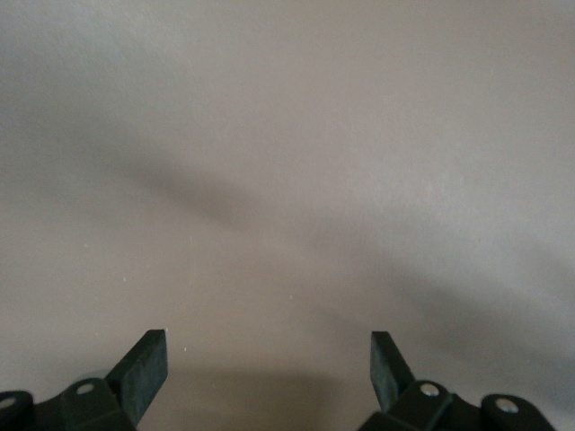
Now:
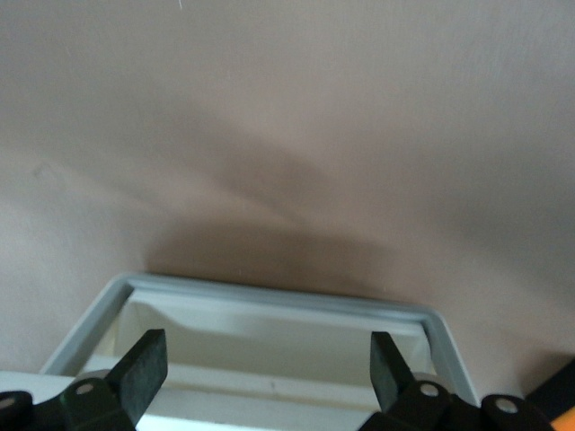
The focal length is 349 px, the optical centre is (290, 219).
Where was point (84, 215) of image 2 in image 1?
out of view
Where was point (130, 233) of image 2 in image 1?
out of view
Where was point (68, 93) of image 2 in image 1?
hidden
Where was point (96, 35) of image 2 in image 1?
hidden
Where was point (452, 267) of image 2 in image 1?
out of view
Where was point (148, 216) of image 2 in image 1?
out of view
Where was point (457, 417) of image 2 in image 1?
on the gripper
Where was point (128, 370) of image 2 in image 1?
on the gripper
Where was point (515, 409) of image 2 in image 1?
on the gripper
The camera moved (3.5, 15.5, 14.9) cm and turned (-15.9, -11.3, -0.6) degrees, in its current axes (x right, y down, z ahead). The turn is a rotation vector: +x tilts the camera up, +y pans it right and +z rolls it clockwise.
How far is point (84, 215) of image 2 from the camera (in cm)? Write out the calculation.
In image 1: out of view, so can't triangulate
Depth: about 29.1 cm
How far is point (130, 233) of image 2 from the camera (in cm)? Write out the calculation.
In image 1: out of view, so can't triangulate
Depth: about 29.5 cm
